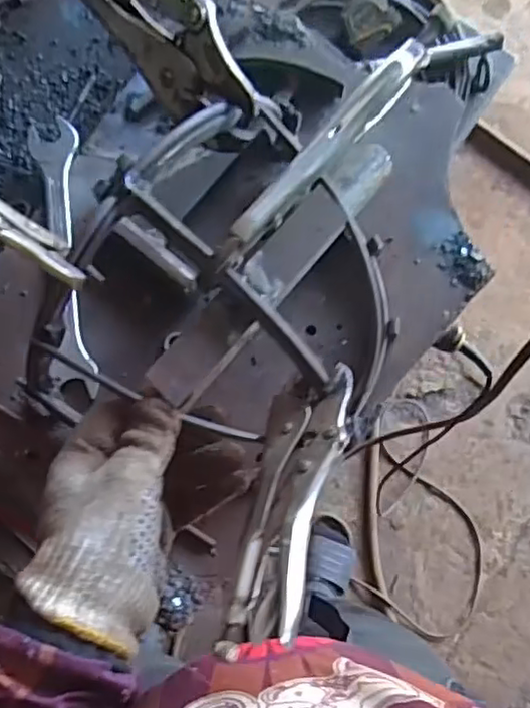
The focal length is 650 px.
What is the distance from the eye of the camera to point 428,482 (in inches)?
51.52

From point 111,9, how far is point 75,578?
0.34 meters

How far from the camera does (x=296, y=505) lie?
0.34m

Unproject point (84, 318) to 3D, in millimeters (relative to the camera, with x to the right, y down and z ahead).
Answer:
(-131, -23, 467)

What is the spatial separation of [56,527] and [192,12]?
292 millimetres

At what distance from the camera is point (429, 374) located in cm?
135.6

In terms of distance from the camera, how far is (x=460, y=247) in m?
0.49

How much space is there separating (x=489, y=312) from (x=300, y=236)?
1115 mm

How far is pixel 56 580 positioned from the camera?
0.30 meters

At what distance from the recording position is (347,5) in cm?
88.2

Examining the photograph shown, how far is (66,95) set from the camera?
54.0 cm

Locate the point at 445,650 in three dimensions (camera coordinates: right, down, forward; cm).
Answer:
(35.3, 58.3, 121.9)

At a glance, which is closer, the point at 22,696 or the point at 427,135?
the point at 22,696

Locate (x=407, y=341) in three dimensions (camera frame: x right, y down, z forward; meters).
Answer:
(0.099, -0.005, 0.474)

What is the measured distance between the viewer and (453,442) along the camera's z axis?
1.33 metres

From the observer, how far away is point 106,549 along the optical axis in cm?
30.4

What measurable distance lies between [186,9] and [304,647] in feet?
1.19

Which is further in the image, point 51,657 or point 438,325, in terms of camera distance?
point 438,325

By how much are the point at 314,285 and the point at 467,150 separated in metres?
1.13

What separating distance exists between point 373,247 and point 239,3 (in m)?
0.23
